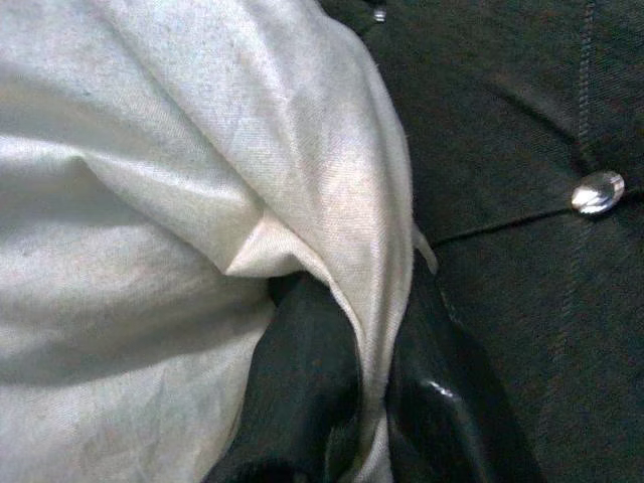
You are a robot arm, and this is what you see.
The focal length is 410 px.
Measured point to point, the surface at (82,333) and the silver button near (599,191) are 21.1 cm apart.
When the surface at (109,105) and the silver button near (599,191) are compared by camera distance, the farther is the silver button near (599,191).
The z-distance from the camera to the surface at (568,63) is 20.4 cm.
From where the picture was taken, the surface at (464,159) is about 26.1 cm away.
The surface at (82,333) sits 7.1 cm from the camera.
